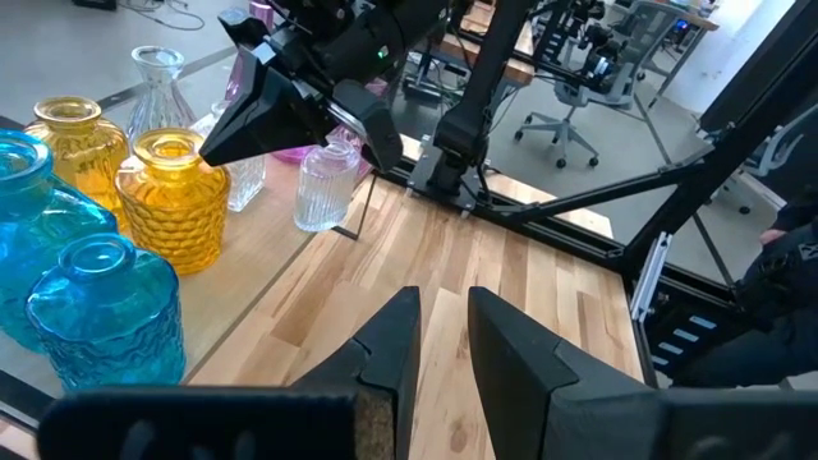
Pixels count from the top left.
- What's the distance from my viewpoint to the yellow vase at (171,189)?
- Approximately 27.4 centimeters.
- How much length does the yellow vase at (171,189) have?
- Approximately 10.7 centimeters.
